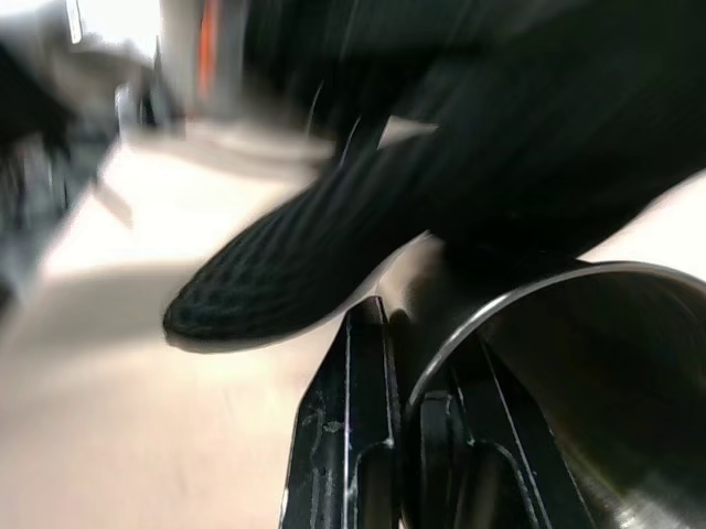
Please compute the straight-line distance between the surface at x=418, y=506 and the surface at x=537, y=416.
21 mm

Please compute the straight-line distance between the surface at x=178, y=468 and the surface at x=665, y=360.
158 mm

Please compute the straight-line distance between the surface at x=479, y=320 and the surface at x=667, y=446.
59 mm

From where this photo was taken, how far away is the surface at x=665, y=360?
84 mm

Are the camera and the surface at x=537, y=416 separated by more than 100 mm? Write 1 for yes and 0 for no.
0

